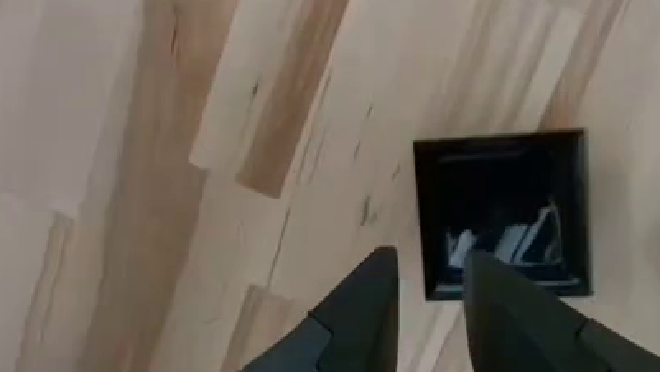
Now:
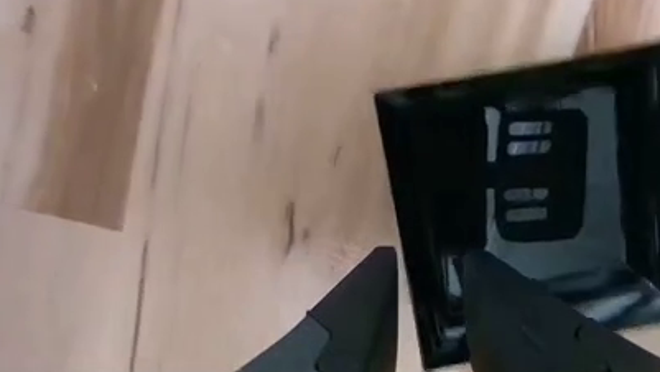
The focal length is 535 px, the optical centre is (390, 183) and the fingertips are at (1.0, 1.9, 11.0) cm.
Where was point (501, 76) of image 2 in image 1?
[488, 139]
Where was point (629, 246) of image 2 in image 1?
[564, 250]
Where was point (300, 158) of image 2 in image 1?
[376, 174]
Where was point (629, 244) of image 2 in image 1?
[564, 249]
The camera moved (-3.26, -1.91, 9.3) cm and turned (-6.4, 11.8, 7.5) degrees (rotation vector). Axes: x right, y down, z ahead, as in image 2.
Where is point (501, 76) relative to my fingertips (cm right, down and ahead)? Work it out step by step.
Match in image 1: (488, 139)
Lens distortion: small
Corrected for the turn = (488, 139) rotated by (6.4, -11.8, -7.5) degrees = (367, 74)
Shift in x = 367 - 501 = -134 px
Pixels from centre = 367 - 390 = -23 px
Depth = (focal length * move right - pixels from centre * move ahead) / shift = (535 * (-3.26) - (-23) * 9.3) / (-134) = (-1744.1 - (-213.9)) / (-134) = -1530.2 / (-134) = 11.4 cm
Right of the camera = (x - centre x) * depth / focal length = (501 - 390) * 11.4 / 535 = 2.4 cm
Down from the camera = (y - centre y) * depth / focal length = (76 - 183) * 11.4 / 535 = -2.3 cm
Offset = (right, down, depth) - fingertips = (2.4, -2.3, 11.4) - (1.0, 1.9, 11.0) = (1.4, -4.2, 0.4) cm
Would the fingertips close on that exact spot? no
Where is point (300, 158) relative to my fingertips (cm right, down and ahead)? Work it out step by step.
Match in image 1: (376, 174)
Lens distortion: small
Corrected for the turn = (376, 174) rotated by (6.4, -11.8, -7.5) degrees = (258, 122)
Shift in x = 258 - 300 = -42 px
Pixels from centre = 258 - 390 = -132 px
Depth = (focal length * move right - pixels from centre * move ahead) / shift = (535 * (-3.26) - (-132) * 9.3) / (-42) = (-1744.1 - (-1227.6)) / (-42) = -516.5 / (-42) = 12.3 cm
Right of the camera = (x - centre x) * depth / focal length = (300 - 390) * 12.3 / 535 = -2.1 cm
Down from the camera = (y - centre y) * depth / focal length = (158 - 183) * 12.3 / 535 = -0.6 cm
Offset = (right, down, depth) - fingertips = (-2.1, -0.6, 12.3) - (1.0, 1.9, 11.0) = (-3.1, -2.5, 1.3) cm
Would the fingertips close on that exact spot? no
